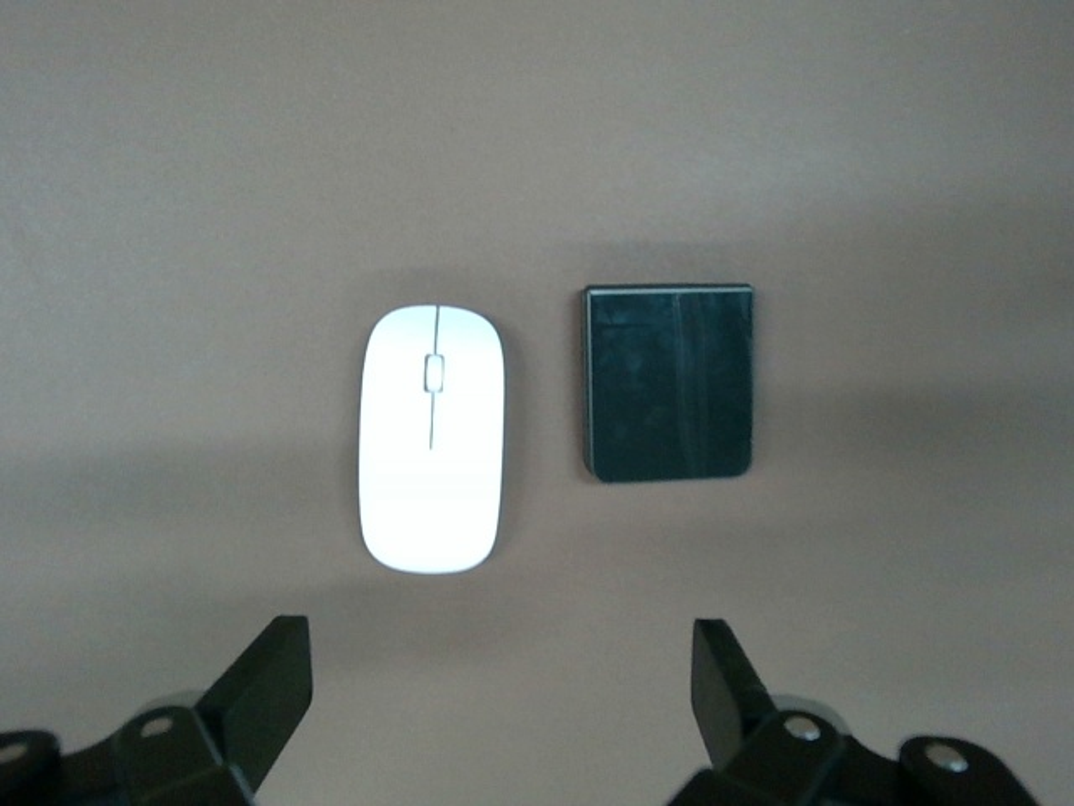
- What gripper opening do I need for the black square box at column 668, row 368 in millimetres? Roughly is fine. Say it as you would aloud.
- Seventy-one millimetres.
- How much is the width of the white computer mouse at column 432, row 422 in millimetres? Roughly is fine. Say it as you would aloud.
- Fifty-six millimetres.
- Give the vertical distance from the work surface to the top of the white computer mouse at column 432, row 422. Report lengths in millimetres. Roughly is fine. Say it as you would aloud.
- Twenty-four millimetres.
